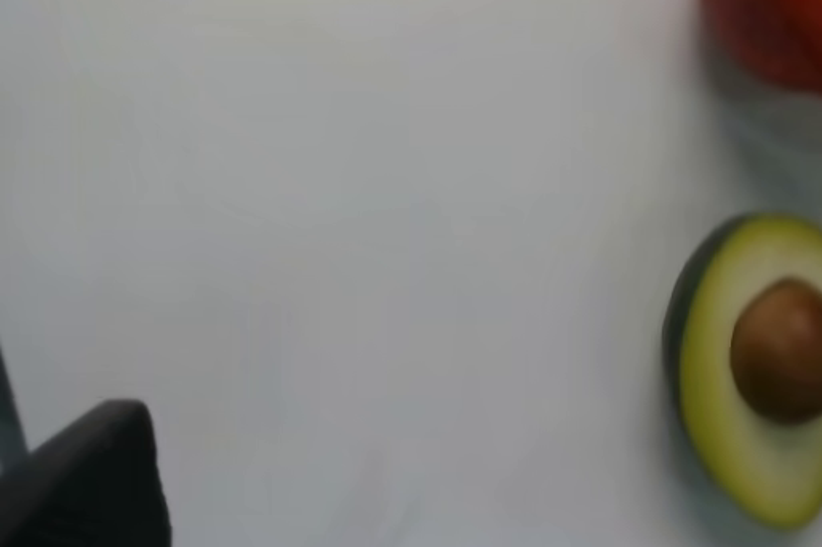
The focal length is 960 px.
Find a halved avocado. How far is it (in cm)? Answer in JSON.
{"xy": [774, 368], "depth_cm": 23.9}
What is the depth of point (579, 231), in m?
0.292
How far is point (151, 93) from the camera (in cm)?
27.1
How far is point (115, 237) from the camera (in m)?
0.271
